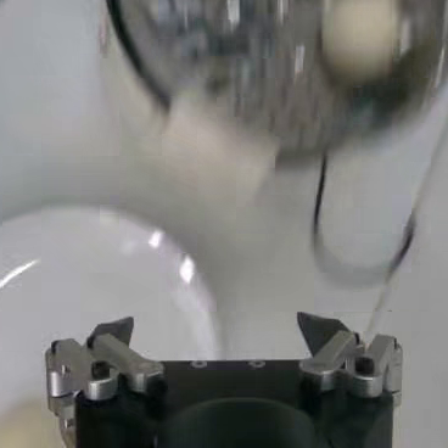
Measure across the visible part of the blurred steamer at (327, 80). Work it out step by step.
Physical size: about 24.8 cm
Endpoints: (143, 80), (444, 80)
Size in the image = 444 - 143 = 301 px
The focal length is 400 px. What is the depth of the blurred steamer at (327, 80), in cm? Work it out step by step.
Distance from the camera = focal length * physical size / size in the image = 400 * 24.8 / 301 = 33.0 cm
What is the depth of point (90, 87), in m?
0.449
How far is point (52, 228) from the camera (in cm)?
41.5
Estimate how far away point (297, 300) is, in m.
0.527
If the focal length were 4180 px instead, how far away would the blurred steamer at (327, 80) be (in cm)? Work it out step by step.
Distance from the camera = focal length * physical size / size in the image = 4180 * 24.8 / 301 = 344.4 cm
